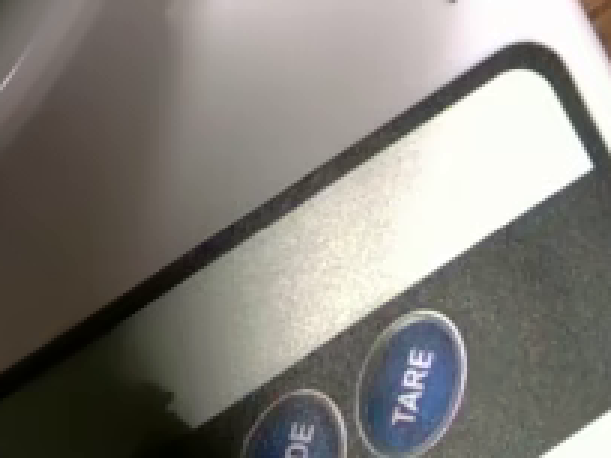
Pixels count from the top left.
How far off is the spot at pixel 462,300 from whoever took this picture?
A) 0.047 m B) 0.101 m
B
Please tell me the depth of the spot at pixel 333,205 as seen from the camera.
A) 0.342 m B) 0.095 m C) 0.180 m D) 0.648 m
B
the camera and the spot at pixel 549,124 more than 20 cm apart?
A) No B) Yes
A
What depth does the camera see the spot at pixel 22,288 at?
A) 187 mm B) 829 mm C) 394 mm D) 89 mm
D
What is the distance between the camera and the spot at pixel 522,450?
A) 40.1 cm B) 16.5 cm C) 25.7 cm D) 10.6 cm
D
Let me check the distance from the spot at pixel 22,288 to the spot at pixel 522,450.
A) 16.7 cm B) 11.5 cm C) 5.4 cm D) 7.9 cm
C
